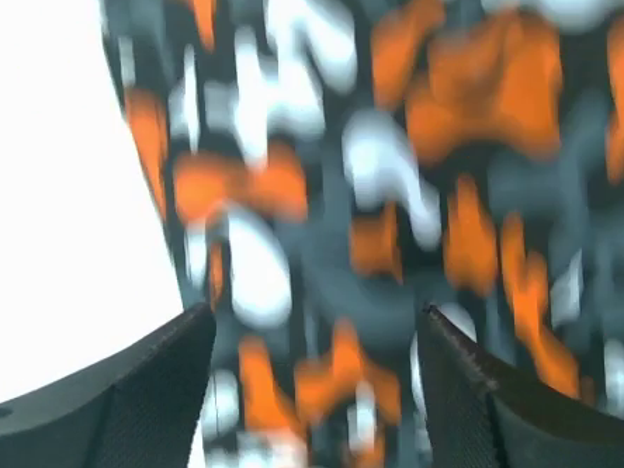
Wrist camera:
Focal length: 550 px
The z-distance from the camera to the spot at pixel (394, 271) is 10.1in.
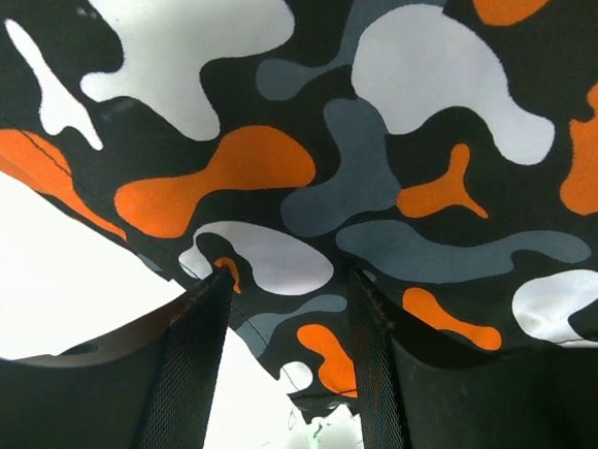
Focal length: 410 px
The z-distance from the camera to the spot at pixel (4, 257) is 5.7in.
